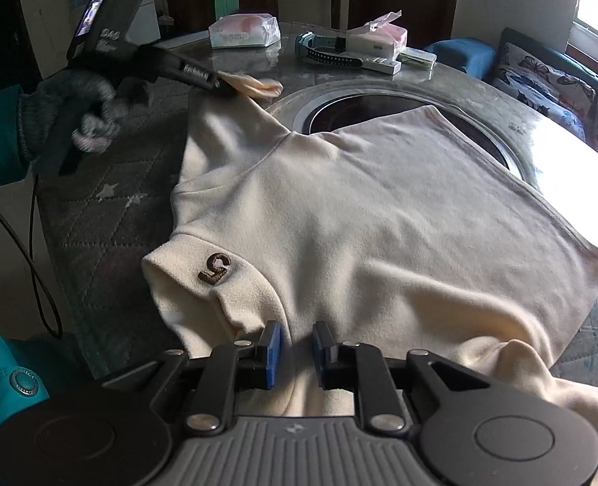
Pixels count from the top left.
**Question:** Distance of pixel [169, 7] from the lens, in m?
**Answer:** 3.211 m

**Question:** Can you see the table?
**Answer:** yes

